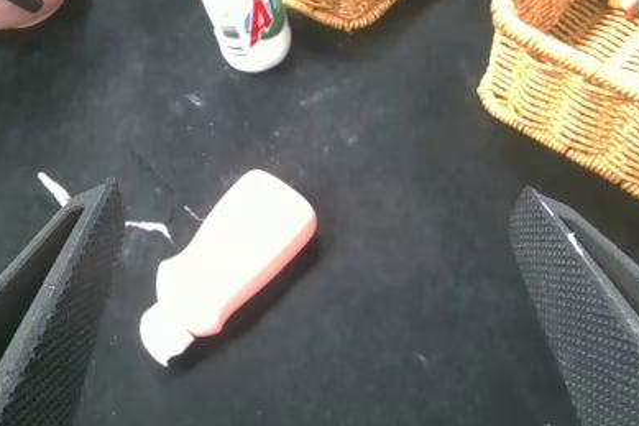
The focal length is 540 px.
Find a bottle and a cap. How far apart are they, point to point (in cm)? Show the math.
Bottle: at (245, 15), depth ≈ 33.9 cm
Cap: at (166, 336), depth ≈ 28.4 cm
Offset in the image plane ≈ 19.6 cm
Depth offset = 33.9 - 28.4 = 5.5 cm
Distance = √(offset in the image plane² + depth offset²) = √(19.6² + 5.5²) = 20.4 cm
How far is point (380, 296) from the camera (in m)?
0.288
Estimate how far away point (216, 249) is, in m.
0.294
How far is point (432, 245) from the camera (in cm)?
29.4
